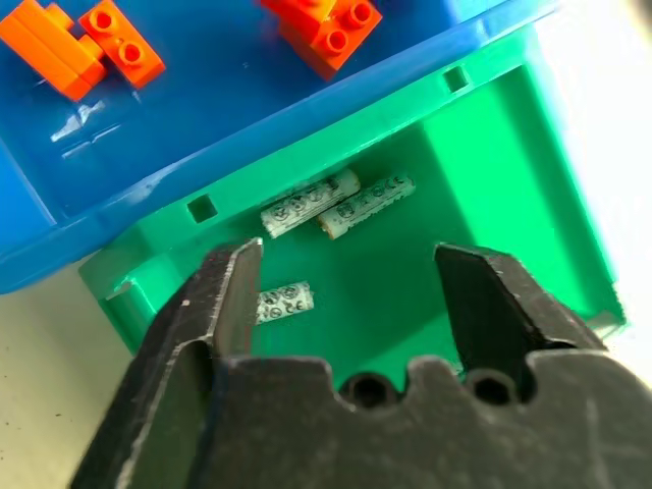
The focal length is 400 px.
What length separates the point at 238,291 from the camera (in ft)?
0.285

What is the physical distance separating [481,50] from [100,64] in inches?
5.46

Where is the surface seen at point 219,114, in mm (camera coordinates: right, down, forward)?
(-47, -60, 186)

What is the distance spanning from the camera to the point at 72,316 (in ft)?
0.586

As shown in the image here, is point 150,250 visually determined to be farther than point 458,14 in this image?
No

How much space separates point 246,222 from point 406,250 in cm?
8.2

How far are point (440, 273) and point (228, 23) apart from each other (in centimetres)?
14.9

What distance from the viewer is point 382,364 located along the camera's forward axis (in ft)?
0.663

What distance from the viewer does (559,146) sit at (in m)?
0.137

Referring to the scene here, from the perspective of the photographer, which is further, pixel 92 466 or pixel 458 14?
pixel 458 14

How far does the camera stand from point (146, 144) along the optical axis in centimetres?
17.9

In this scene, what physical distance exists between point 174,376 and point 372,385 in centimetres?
3.2

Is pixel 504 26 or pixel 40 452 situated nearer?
pixel 504 26

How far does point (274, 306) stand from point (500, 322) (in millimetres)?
126

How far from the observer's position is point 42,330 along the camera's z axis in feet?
0.581

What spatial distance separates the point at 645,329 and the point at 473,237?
118 mm

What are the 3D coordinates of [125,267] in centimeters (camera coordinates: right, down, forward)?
(-5.6, 0.7, 11.6)

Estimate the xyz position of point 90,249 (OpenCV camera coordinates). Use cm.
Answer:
(-6.2, 0.2, 10.8)

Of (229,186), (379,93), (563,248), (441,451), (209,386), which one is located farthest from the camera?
(563,248)

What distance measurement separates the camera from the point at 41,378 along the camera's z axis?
179 millimetres

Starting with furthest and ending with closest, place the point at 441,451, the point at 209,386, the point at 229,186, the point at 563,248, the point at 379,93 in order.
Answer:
the point at 563,248
the point at 379,93
the point at 229,186
the point at 209,386
the point at 441,451

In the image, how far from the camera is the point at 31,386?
0.179 m

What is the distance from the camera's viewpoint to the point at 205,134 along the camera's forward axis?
184mm
